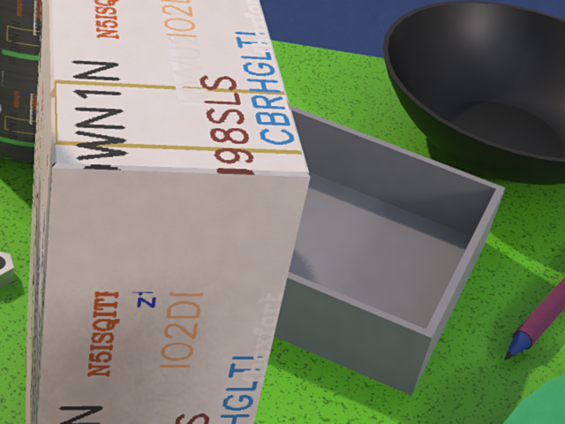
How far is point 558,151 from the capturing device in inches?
27.08

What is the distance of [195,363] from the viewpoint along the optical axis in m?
0.308

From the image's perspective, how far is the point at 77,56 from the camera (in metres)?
0.295

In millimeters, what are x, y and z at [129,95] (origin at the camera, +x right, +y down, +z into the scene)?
(-37, -28, 285)

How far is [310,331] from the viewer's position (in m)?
0.523

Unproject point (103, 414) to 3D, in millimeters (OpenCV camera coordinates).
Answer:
(-48, 55, 315)

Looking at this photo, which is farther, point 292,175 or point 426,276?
point 426,276

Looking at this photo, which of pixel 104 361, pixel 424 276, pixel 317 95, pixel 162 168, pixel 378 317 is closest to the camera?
pixel 162 168

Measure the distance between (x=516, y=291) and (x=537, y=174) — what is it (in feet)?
0.226

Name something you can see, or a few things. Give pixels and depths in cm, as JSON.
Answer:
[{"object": "bowl", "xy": [485, 86], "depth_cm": 72.6}]

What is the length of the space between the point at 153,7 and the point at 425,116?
32.2 centimetres

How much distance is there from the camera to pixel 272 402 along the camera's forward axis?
1.649 ft

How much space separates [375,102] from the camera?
0.703 metres

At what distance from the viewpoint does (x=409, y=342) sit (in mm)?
503

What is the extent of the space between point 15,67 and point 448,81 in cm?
27.9

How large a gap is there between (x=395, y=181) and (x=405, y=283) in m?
0.065

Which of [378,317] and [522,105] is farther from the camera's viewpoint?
[522,105]

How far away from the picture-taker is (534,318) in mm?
558
